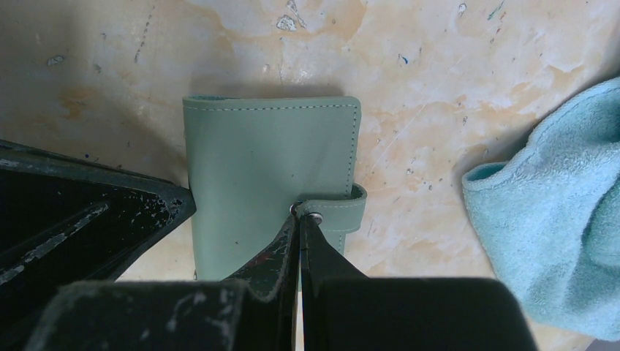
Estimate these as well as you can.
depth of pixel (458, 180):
7.6 inches
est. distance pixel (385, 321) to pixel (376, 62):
5.4 inches
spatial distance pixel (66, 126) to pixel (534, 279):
12.3 inches
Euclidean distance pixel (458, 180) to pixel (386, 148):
2.3 inches
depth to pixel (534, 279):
9.6 inches
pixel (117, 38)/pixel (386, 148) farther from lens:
pixel (386, 148)
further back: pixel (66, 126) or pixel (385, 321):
pixel (66, 126)
